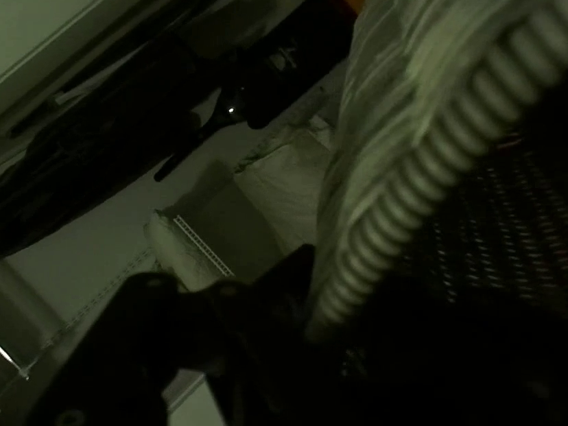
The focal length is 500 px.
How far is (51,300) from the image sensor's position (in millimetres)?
1639

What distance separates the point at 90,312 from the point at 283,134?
0.888m

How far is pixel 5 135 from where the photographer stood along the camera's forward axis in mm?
1332

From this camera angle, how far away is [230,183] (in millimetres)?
1753

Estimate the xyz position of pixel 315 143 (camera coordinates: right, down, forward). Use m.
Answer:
(0.090, -0.205, 1.489)

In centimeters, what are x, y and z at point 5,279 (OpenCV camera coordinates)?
(-92.4, 22.2, 158.6)

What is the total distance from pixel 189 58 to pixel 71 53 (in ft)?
0.995

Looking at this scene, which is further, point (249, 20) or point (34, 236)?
point (249, 20)

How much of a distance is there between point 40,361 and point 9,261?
34.8 cm

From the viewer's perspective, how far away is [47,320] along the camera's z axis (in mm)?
1635

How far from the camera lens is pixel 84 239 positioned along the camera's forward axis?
1650mm

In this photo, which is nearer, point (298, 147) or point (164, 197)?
point (298, 147)

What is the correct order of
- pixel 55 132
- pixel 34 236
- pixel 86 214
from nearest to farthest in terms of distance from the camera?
1. pixel 55 132
2. pixel 34 236
3. pixel 86 214

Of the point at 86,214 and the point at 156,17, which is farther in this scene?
the point at 86,214

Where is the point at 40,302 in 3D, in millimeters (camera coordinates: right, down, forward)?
(-823, 305, 1628)

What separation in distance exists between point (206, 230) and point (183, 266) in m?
0.351

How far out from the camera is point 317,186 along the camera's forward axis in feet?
4.812

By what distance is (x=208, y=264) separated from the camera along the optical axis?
4.604 feet

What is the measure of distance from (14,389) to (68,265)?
425 millimetres

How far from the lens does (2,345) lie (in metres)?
1.447

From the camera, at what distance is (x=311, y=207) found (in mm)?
1479

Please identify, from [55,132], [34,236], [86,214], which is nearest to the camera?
[55,132]

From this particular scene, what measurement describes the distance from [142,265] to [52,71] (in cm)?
72.5
